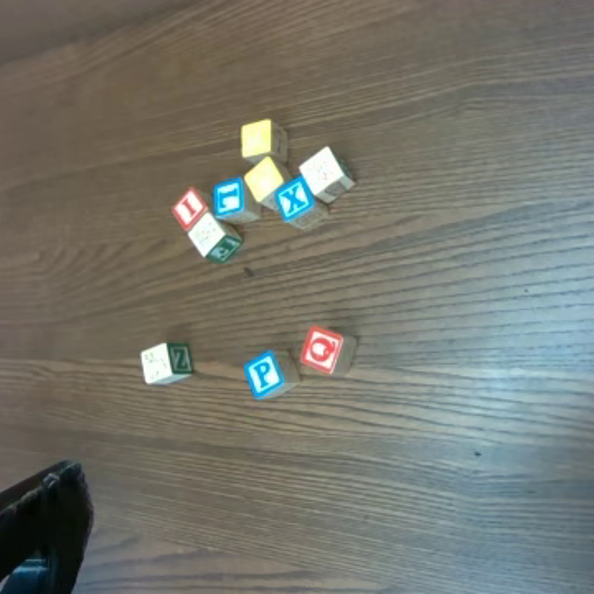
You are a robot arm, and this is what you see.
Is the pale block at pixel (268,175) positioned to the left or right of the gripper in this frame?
Pretty sure it's left.

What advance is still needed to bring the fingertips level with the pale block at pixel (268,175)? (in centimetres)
It's 38.1 cm.

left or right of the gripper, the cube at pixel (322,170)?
I'm going with left.

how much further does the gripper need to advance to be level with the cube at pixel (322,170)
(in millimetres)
The cube at pixel (322,170): 361 mm.

